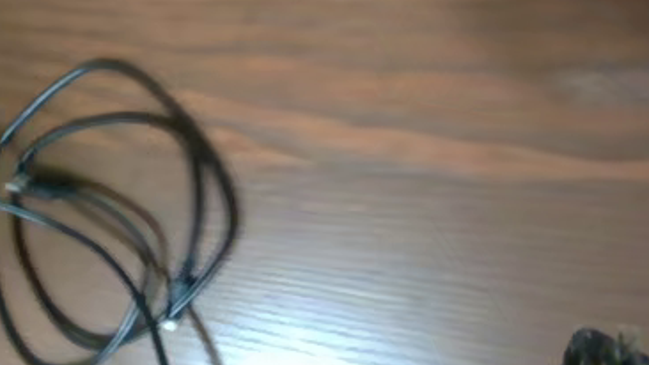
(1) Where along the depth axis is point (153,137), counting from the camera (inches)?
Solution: 11.5 in.
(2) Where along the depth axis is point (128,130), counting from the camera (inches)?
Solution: 11.6 in.
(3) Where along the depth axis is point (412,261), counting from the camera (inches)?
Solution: 10.3 in.
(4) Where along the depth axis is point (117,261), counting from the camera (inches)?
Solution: 11.7 in.
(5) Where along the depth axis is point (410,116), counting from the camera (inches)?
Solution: 10.3 in.
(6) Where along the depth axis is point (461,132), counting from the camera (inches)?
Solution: 10.1 in.
